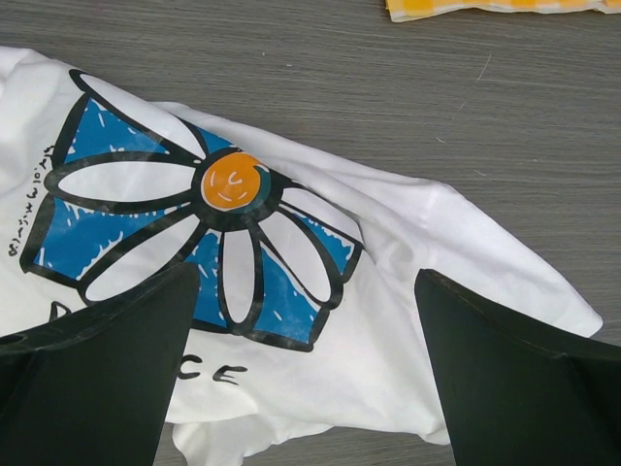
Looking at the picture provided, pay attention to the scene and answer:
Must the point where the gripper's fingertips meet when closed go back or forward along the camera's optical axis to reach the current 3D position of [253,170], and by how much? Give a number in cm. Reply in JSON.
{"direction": "forward", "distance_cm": 10.6}

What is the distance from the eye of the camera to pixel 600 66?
36.6 centimetres

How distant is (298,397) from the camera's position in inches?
10.92

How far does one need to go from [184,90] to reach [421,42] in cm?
20.4

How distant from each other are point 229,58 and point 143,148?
0.106 m

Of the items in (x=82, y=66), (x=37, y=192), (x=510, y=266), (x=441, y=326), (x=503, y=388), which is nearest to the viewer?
(x=503, y=388)

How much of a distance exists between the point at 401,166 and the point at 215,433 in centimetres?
25.4

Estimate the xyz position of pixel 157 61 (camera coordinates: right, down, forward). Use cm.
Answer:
(-11.6, -12.8, 28.3)

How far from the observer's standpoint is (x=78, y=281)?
23.7 cm

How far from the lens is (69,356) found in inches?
2.85

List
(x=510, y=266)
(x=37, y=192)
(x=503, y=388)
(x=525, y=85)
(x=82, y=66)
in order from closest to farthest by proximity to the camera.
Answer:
(x=503, y=388) < (x=37, y=192) < (x=82, y=66) < (x=510, y=266) < (x=525, y=85)

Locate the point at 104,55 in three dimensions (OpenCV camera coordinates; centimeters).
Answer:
(-15.2, -12.9, 27.5)

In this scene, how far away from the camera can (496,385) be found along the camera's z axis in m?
0.086

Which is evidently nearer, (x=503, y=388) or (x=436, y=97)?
(x=503, y=388)

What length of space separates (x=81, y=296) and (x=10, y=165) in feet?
0.310

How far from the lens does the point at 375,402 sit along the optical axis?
0.947 ft

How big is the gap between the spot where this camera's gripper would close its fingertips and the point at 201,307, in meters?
0.125

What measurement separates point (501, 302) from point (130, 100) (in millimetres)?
312

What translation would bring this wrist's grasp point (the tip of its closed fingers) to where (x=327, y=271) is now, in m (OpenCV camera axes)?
(0.014, 0.009, 0.118)

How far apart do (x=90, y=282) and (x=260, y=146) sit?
0.145m

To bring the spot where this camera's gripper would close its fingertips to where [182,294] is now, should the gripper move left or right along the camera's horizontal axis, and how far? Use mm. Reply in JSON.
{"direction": "left", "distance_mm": 43}

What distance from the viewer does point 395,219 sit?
0.936 ft

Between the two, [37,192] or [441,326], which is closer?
[441,326]

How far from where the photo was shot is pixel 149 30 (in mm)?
281

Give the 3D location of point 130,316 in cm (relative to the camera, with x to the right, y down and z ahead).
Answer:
(-4.6, 2.1, 9.6)

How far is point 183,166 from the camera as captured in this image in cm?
24.7

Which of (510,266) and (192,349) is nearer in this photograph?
(192,349)
